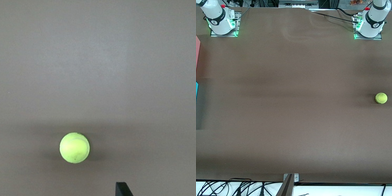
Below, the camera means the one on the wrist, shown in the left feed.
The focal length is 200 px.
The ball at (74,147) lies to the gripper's right.
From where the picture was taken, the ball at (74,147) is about 43 centimeters away.
